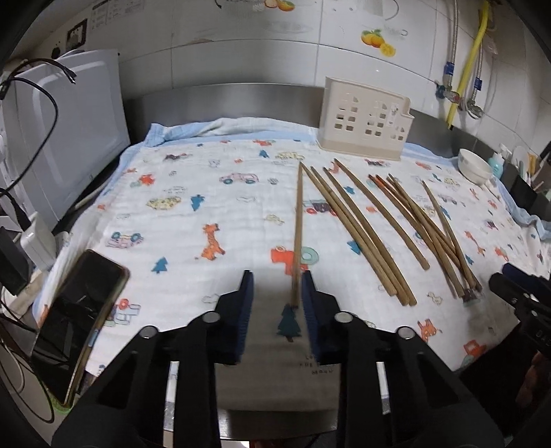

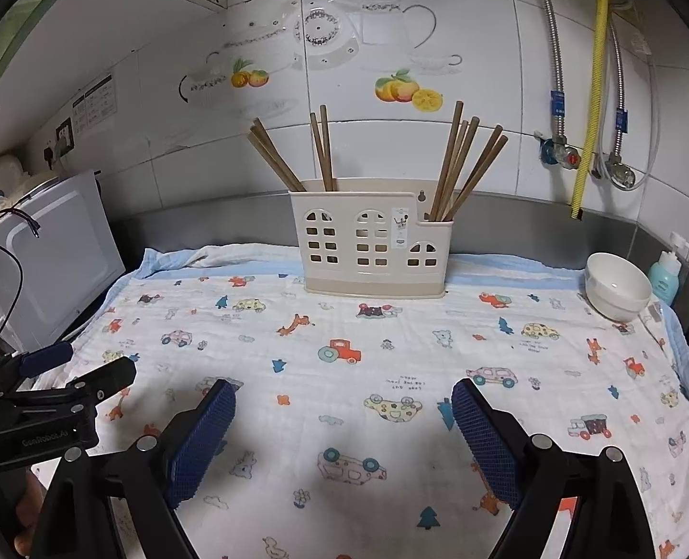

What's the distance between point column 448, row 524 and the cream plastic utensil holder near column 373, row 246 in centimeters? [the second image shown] ~30 cm
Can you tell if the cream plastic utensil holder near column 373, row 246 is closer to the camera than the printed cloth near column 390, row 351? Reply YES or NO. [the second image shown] NO
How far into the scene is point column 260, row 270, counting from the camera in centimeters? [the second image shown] ~47 cm
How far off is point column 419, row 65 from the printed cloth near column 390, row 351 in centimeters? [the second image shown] ~40 cm
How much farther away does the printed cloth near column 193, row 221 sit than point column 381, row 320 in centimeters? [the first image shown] ~7 cm
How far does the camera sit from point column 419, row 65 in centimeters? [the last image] ~34 cm
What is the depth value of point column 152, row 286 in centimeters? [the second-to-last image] ~16 cm
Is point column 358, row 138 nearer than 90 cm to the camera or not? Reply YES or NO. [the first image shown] YES
